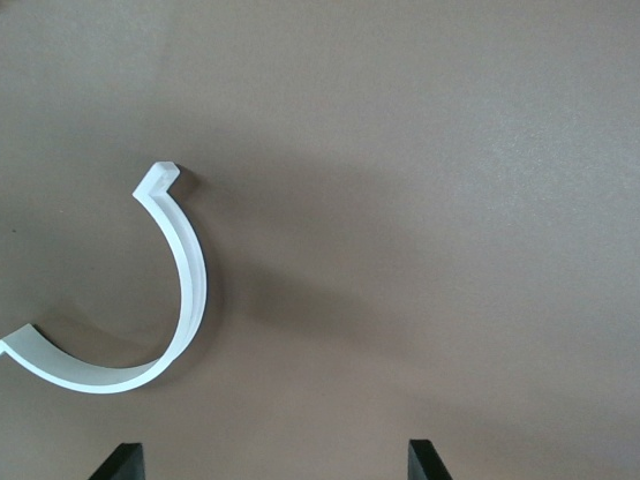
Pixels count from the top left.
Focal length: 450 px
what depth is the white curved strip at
313 mm
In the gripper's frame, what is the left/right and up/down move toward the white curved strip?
left by 189 mm and up by 4 mm
